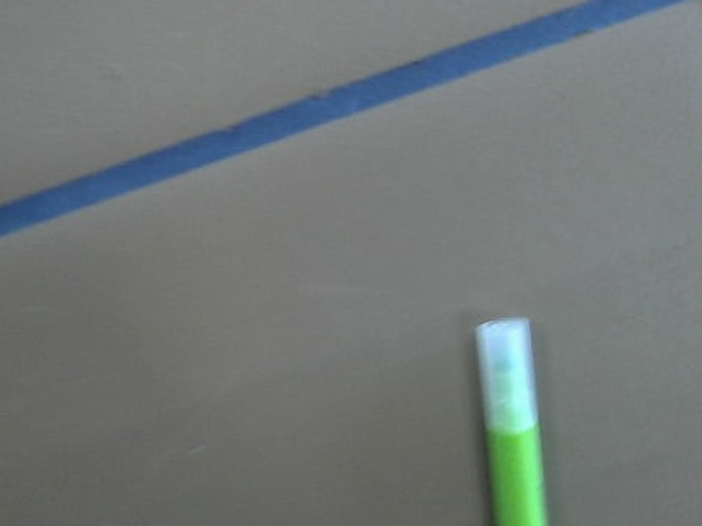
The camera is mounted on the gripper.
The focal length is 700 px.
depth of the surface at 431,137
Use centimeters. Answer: Approximately 23.8 centimeters.
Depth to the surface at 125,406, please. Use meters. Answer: Approximately 0.239 meters.
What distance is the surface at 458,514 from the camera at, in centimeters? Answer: Approximately 25.5 centimeters.
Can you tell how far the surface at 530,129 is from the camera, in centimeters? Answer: Approximately 24.0 centimeters.
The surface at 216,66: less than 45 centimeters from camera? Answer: Yes.
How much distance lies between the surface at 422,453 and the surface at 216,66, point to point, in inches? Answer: Approximately 6.0 inches.
